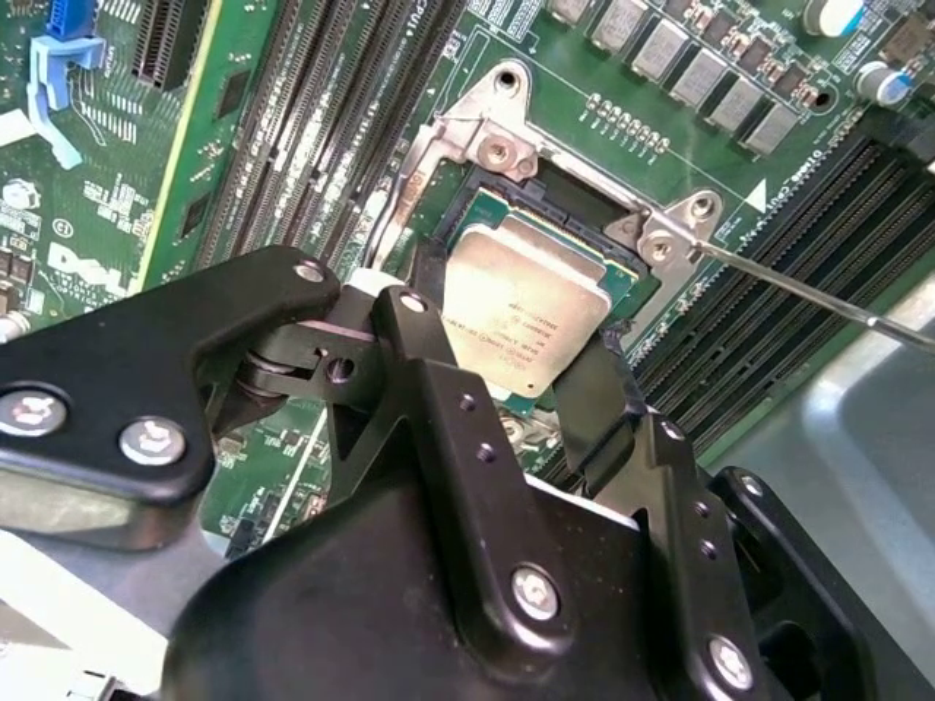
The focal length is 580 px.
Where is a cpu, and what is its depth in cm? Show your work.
Pixel: (519, 314)
Endpoints: (449, 261), (583, 347)
Apparent size = √((583 − 449)² + (347 − 261)²) = 159 px
Real size ≈ 4.1 cm
Distance = focal length × real size / apparent size = 580 × 4.1 / 159 = 15.0 cm
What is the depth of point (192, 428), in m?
0.064
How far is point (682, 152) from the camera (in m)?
0.133
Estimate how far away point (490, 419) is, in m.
0.082
